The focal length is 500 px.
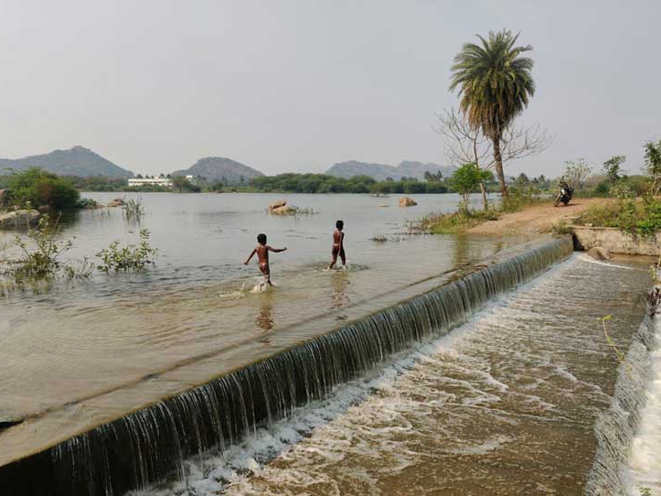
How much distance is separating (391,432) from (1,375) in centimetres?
467

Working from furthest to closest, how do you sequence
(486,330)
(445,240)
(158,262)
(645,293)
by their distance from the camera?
(445,240) > (158,262) > (645,293) > (486,330)

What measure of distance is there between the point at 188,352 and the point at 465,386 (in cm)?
381

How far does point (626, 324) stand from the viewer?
32.9 feet

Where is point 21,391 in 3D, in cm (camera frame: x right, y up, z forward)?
(-332, -154, 535)

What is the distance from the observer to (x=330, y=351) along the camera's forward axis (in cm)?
682

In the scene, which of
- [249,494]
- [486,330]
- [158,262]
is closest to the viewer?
[249,494]

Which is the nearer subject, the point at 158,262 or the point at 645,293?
the point at 645,293

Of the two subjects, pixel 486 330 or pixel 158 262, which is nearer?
pixel 486 330

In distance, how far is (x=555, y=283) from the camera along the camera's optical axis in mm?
14535

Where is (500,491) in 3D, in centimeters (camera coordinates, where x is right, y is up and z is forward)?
(154, -221, 458)

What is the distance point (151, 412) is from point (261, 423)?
1.48m

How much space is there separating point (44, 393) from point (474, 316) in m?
8.38

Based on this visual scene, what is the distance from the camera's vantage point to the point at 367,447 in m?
5.40

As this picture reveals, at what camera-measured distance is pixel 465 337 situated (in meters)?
9.40

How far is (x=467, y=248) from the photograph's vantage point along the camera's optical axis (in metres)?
18.1

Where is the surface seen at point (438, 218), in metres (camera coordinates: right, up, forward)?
(6.00, 1.65, 28.07)

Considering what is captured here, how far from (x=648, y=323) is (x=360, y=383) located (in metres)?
6.88

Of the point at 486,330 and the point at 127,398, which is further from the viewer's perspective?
the point at 486,330

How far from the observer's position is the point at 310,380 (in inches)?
253

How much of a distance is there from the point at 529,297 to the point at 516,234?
35.2 feet

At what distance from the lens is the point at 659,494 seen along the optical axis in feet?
15.6

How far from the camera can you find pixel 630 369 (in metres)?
7.68
